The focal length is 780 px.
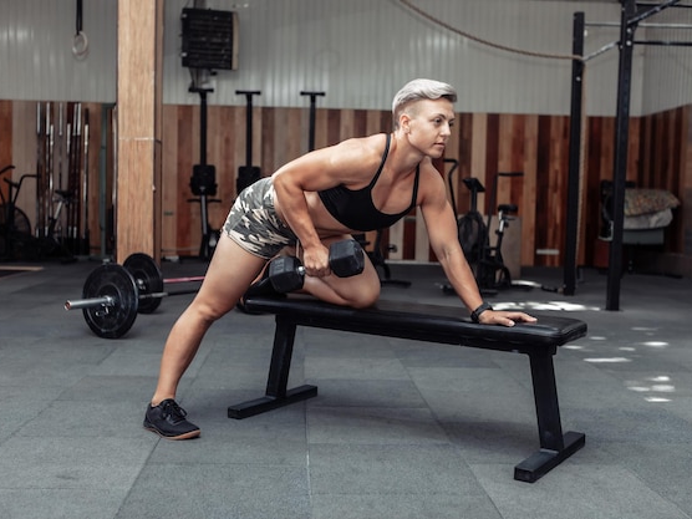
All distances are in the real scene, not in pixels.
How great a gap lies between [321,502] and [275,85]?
316 inches

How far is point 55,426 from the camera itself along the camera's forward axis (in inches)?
94.8

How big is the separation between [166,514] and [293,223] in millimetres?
862

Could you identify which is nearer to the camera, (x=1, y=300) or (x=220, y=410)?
(x=220, y=410)

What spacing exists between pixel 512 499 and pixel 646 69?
898cm

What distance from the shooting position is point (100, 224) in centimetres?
913

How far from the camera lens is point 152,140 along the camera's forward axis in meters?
4.70

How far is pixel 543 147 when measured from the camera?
959 centimetres

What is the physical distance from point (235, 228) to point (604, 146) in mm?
8234

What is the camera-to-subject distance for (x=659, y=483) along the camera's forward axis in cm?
206

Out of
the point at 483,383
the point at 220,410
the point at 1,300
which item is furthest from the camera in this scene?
the point at 1,300

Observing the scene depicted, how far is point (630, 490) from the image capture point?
78.6 inches

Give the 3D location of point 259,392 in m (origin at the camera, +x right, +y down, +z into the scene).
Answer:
(-0.32, 0.50, 2.92)

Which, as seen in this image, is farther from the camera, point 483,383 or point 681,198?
point 681,198

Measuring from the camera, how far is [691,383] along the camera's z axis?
3266mm

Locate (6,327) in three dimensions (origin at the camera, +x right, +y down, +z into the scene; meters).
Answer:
(-1.83, 0.37, 4.19)

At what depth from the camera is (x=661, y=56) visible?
9.24 m

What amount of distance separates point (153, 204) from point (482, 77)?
5.88 meters

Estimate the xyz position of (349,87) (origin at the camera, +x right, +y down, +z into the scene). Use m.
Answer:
(0.04, -2.08, 9.44)

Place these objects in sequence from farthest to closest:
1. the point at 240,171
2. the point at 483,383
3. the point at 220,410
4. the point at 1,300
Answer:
the point at 240,171 > the point at 1,300 > the point at 483,383 > the point at 220,410

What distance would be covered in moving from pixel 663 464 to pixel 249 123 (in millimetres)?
6721

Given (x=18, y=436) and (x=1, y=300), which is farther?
(x=1, y=300)

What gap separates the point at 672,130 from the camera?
8.82 metres
